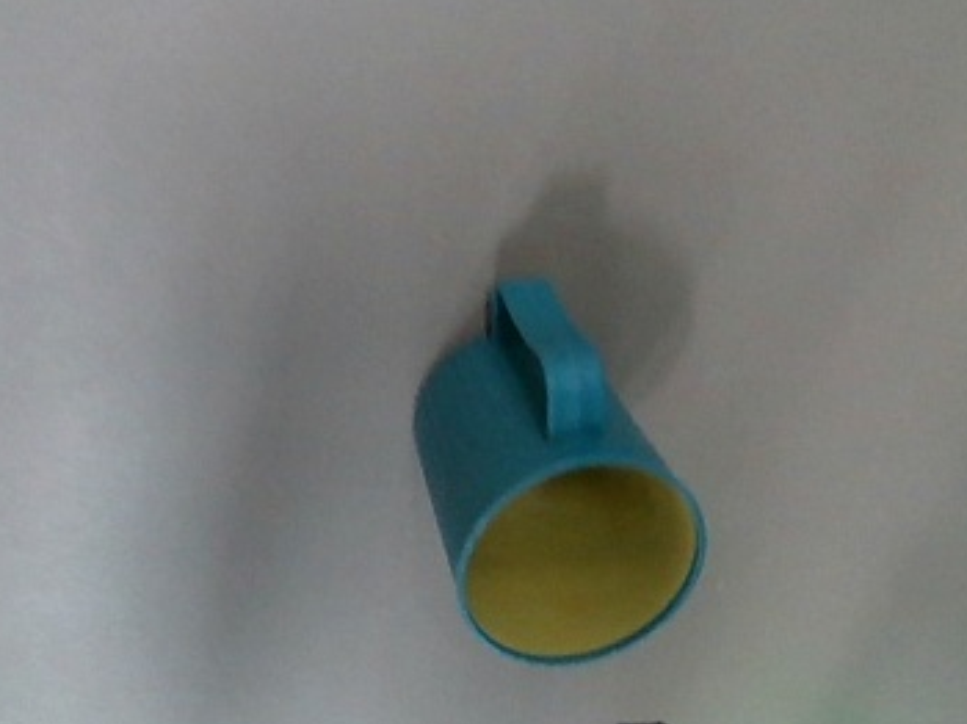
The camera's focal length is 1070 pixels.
Side to side, the width of the handle at 553,360 is about 23mm.
The longest visible dimension of the cup at 584,587 is 115mm.
By my estimate, the handle at 553,360 is 318mm from the camera.
For the cup at 584,587, the width is 70mm.
Looking through the camera, the cup at 584,587 is about 360mm away.
